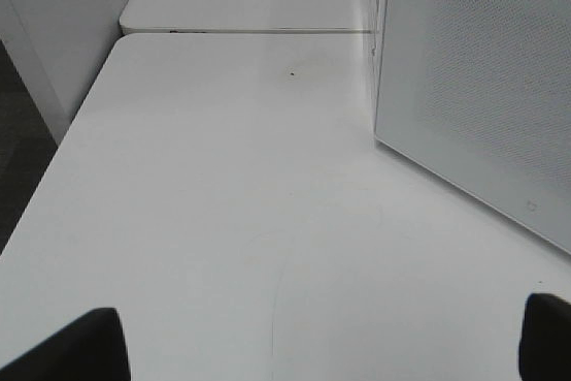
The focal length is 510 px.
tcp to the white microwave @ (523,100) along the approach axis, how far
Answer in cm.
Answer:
Close to 26.5 cm.
